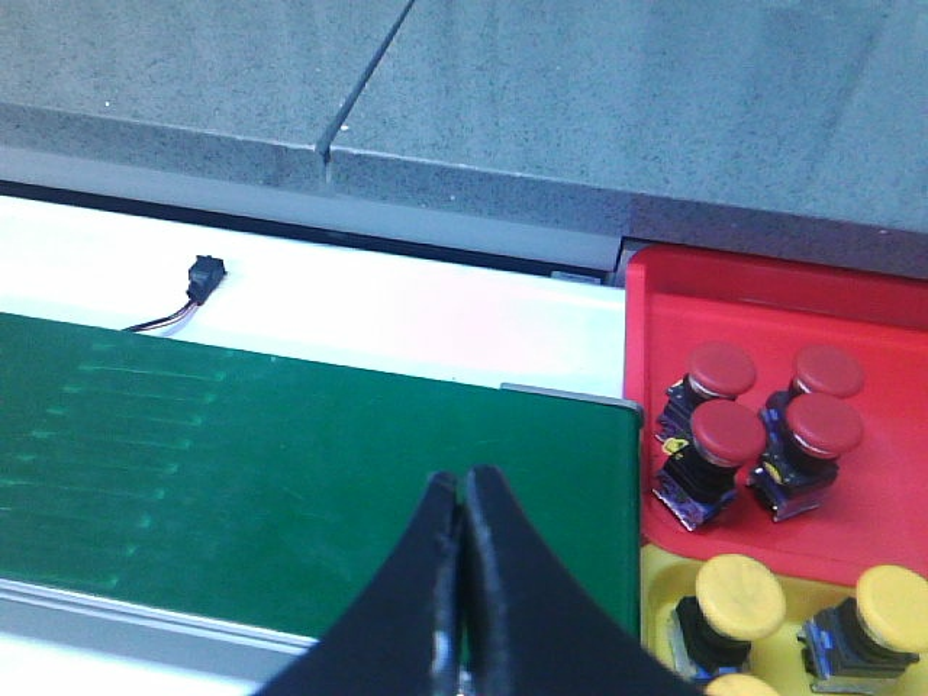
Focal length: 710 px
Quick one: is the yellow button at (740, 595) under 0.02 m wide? No.
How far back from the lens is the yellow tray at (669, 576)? Along the camera's viewing axis, the yellow tray at (669, 576) is 0.369 m out.
